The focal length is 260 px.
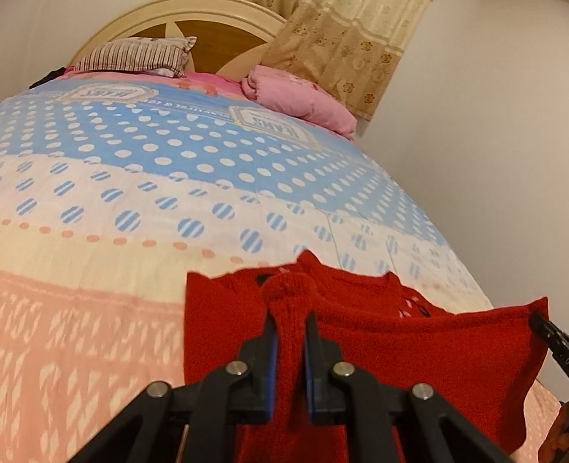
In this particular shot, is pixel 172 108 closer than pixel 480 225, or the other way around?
pixel 172 108

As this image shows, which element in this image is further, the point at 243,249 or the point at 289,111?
the point at 289,111

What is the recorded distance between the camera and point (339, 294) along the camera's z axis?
0.954 feet

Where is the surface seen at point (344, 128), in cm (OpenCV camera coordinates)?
(29.0, -50.7, 117.7)

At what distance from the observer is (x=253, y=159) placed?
518mm

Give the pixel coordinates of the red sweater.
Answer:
(424, 362)

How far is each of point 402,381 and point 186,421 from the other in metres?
0.142

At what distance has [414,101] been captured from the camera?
161.0cm

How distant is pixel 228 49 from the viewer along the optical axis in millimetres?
1211

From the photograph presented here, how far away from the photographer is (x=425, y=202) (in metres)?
1.662

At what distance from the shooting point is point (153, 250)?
236mm

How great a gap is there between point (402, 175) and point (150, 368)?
6.978ft

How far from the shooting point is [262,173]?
1.580 ft

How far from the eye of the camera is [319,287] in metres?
0.286

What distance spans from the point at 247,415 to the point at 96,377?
14.9cm

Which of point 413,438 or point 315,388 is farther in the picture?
point 315,388

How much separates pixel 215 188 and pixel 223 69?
1.301m

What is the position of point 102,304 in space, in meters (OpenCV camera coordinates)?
(-0.154, 0.057, 0.172)
